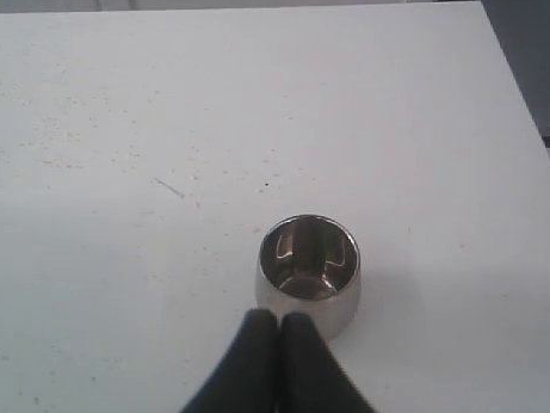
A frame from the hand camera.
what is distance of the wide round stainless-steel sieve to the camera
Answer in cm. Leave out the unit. Not in the image
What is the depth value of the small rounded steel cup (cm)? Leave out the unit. 44.3
